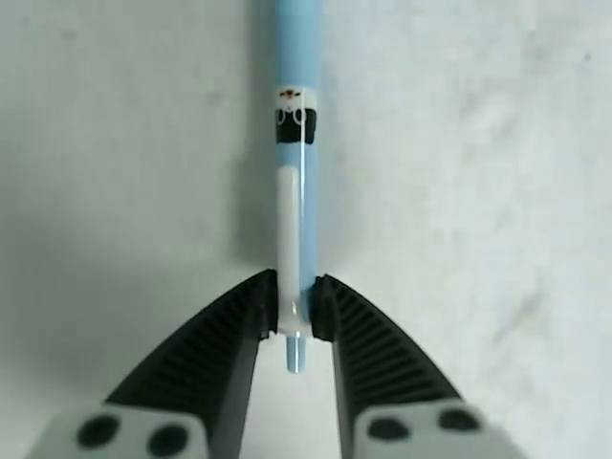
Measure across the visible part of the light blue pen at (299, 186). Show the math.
Real span ≈ 1.1 cm
Edge pixels: (278, 186), (316, 186)
Span in the image = 316 − 278 = 38 px
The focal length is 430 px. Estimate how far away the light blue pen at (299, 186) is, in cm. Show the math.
Distance = focal length × real span / span in the image = 430 × 1.1 / 38 = 12.4 cm
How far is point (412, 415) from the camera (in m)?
0.079
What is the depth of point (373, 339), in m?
0.105
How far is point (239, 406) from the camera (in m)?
0.101
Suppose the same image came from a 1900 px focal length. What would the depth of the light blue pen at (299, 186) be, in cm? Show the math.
Distance = focal length × real span / span in the image = 1900 × 1.1 / 38 = 55.0 cm
